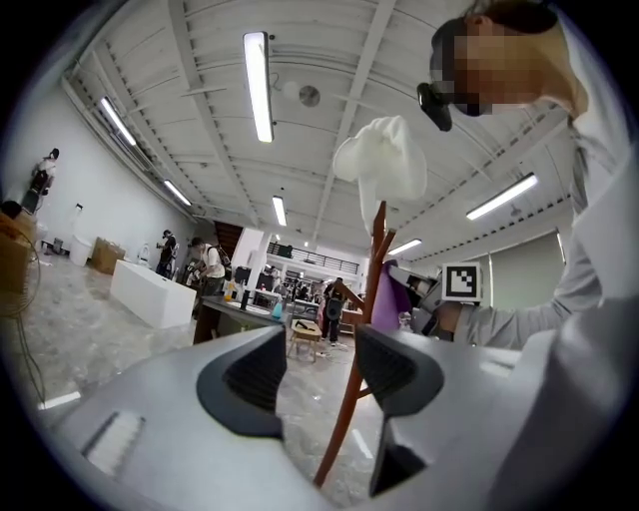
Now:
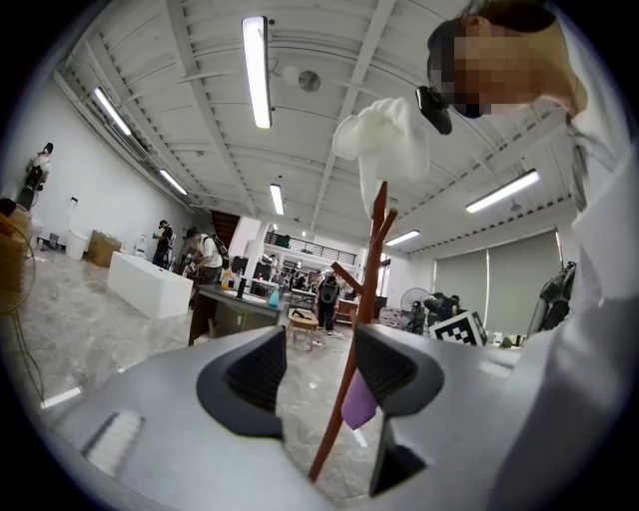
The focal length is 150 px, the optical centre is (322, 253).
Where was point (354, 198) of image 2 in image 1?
[356, 208]
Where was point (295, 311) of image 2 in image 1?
[298, 322]
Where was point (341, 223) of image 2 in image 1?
[343, 233]
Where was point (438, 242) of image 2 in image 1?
[440, 249]
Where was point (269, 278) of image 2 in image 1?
[271, 289]
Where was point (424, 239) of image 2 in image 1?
[426, 247]
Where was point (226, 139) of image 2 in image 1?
[229, 151]
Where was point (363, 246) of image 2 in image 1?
[366, 255]
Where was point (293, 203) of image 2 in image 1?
[295, 214]
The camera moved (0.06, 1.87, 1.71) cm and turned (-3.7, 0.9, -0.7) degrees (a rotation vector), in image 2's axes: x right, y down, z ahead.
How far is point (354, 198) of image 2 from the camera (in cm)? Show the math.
Same point in image 1: (356, 208)
Lens distortion: small
Without the rotation = (356, 208) rotated by (3.7, -0.9, 0.7) degrees = (355, 198)
Shift in x = 355 - 354 = 1 px, too small to triangulate
Depth by eye ≈ 286.0 cm
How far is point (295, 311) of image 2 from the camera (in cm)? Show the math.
Same point in image 1: (298, 322)
Lens distortion: small
Without the rotation = (298, 322) rotated by (3.7, -0.9, 0.7) degrees = (295, 310)
Shift in y = 310 - 311 = -1 px, too small to triangulate
Depth by eye ≈ 240.8 cm
